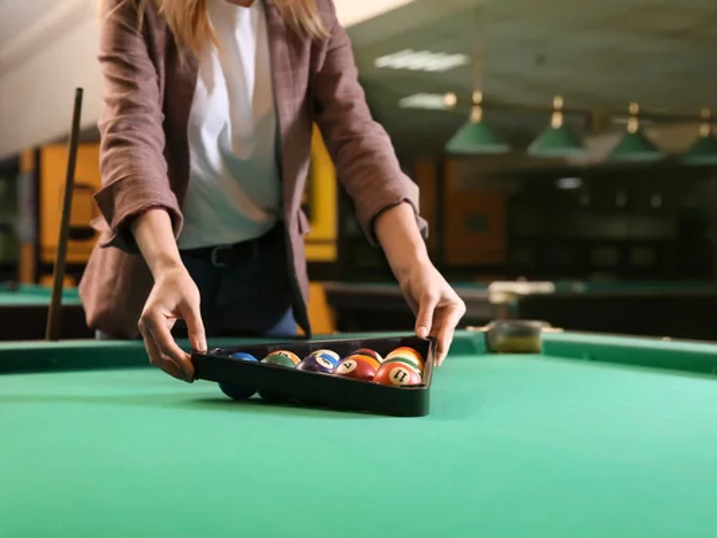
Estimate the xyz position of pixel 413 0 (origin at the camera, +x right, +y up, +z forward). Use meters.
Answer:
(0.27, 1.33, 4.81)

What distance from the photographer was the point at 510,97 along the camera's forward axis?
31.5 feet

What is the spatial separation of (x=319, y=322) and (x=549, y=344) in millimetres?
6416

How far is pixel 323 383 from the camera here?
4.11 ft

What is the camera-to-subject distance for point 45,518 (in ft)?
2.32

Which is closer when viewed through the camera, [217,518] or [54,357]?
[217,518]

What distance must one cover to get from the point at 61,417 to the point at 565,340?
3.53 ft

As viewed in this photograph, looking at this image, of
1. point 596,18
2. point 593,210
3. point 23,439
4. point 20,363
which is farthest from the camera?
point 593,210

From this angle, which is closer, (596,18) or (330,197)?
(596,18)

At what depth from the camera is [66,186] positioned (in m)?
1.93

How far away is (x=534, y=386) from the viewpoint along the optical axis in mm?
1474

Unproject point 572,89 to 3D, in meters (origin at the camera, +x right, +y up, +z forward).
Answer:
(2.01, 1.69, 9.10)

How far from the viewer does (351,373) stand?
1.29m

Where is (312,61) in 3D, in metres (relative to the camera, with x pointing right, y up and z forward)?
(-0.09, 0.41, 1.90)

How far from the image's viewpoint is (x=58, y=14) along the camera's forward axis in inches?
285

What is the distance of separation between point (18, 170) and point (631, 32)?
928 cm

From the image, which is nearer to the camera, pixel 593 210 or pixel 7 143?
pixel 7 143

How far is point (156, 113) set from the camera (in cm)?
168

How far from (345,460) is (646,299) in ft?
14.7

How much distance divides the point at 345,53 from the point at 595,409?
964mm

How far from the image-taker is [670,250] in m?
12.7

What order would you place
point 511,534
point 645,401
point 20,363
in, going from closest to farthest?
1. point 511,534
2. point 645,401
3. point 20,363

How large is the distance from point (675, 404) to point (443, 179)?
1350cm
